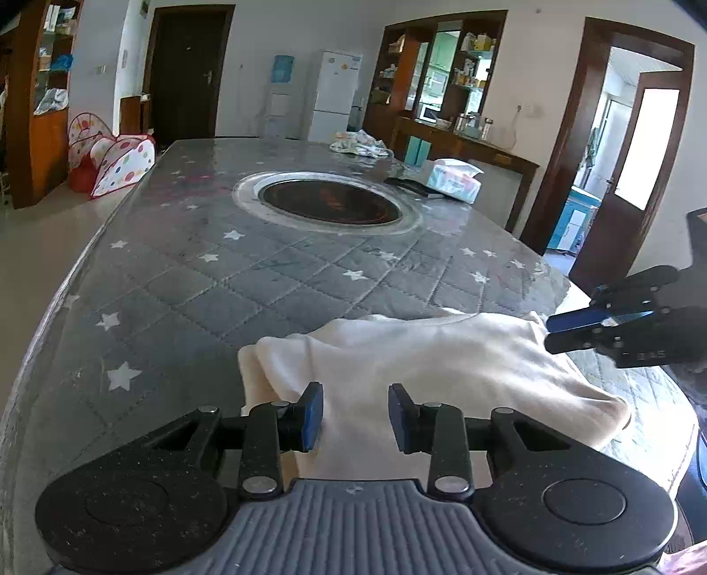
the depth at pixel (250,75)?
(A) 328 centimetres
(B) 528 centimetres
(C) 849 centimetres
(D) 204 centimetres
Answer:
A
Camera distance of pixel (480,152)?
(A) 693 centimetres
(B) 173 centimetres
(C) 346 centimetres
Answer:
B
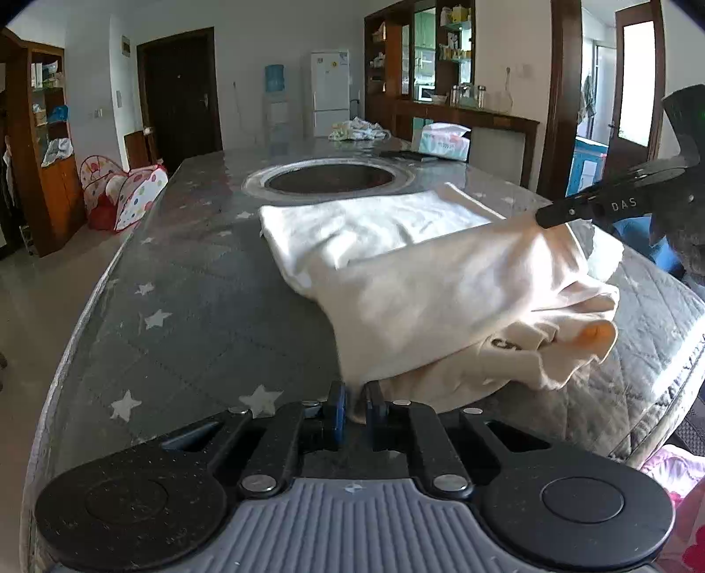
the depth at pixel (284,114)?
(A) 377 centimetres
(B) 262 centimetres
(C) 182 centimetres
Answer:
A
Camera distance of pixel (448,41)?
(A) 373 centimetres
(B) 237 centimetres
(C) 95 centimetres
(D) 150 centimetres
Answer:
B
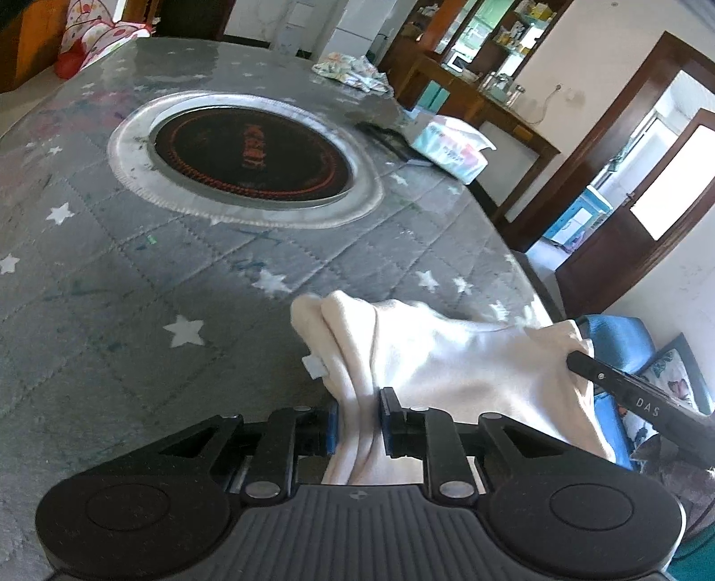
the depth at pixel (395,286)?
(A) 10 centimetres
(B) 6 centimetres
(C) 28 centimetres
(D) 16 centimetres
Answer:
C
Camera distance of pixel (448,476)?
(A) 13 centimetres
(B) 6 centimetres
Answer:
B
